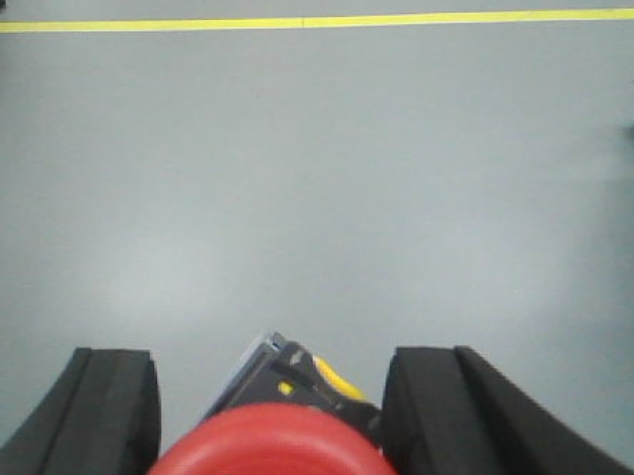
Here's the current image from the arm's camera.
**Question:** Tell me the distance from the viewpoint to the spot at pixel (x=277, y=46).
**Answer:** 6.7 ft

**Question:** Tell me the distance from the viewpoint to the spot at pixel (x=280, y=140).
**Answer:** 5.8 ft

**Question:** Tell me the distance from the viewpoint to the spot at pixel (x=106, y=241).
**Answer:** 5.2 ft

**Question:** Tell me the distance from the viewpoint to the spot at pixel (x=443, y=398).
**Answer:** 0.3 ft

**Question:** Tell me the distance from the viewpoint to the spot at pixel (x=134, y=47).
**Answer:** 6.8 ft

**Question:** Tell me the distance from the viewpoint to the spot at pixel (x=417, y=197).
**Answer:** 5.4 ft

